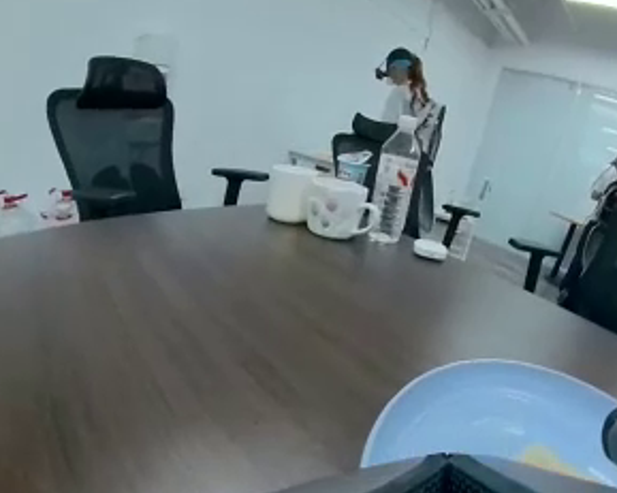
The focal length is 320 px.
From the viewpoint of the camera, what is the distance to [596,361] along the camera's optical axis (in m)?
0.27

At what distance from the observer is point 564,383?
7.70 inches

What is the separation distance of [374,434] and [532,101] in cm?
541.2

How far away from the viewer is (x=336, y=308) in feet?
1.18

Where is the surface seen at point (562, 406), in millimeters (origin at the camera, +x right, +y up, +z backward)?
(202, -133, -187)

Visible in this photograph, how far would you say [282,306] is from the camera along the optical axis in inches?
13.91

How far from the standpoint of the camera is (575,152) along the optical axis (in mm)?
3366

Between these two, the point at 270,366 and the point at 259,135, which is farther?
the point at 259,135

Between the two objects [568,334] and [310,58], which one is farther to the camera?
[310,58]

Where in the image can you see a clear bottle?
(398, 180)

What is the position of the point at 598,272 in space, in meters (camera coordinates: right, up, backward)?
(1.066, -0.060, -0.875)

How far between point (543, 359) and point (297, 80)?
298.4 centimetres

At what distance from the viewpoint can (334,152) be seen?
71.43 inches

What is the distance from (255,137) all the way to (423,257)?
2432mm

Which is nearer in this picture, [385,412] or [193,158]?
[385,412]

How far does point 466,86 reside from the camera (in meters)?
4.11

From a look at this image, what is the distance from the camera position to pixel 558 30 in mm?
3593

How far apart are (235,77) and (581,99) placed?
172.48 inches
